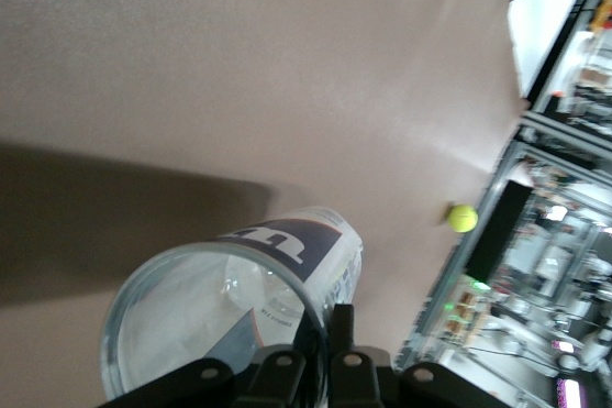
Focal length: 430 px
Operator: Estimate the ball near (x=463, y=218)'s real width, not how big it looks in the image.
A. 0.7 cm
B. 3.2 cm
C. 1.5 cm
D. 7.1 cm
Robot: D. 7.1 cm
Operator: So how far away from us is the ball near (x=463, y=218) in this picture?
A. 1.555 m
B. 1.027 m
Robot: B. 1.027 m
